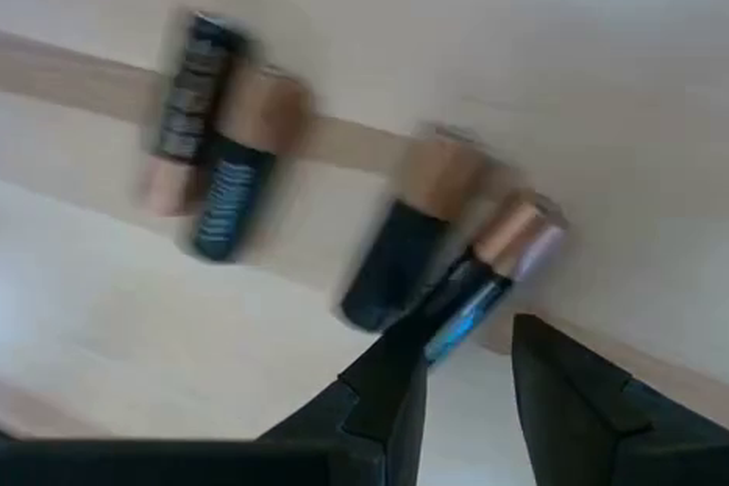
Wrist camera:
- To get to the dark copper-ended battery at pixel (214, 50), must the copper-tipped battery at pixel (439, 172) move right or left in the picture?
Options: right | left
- left
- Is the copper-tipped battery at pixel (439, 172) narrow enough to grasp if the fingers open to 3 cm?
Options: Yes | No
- Yes
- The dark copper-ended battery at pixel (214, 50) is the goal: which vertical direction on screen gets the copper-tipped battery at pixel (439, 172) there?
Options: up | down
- up
